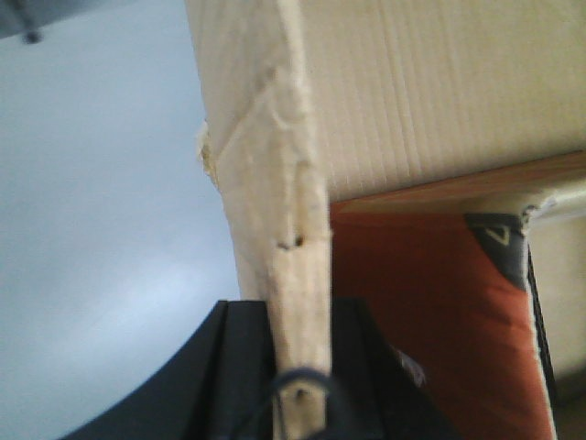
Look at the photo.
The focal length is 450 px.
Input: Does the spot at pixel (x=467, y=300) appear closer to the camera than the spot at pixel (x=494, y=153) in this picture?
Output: Yes
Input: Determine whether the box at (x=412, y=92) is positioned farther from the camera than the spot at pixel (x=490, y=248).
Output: Yes
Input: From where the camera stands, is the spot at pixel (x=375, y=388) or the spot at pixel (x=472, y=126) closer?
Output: The spot at pixel (x=375, y=388)
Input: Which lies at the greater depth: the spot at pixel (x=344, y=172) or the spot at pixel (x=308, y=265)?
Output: The spot at pixel (x=344, y=172)
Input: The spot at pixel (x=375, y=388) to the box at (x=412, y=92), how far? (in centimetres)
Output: 23.5 centimetres
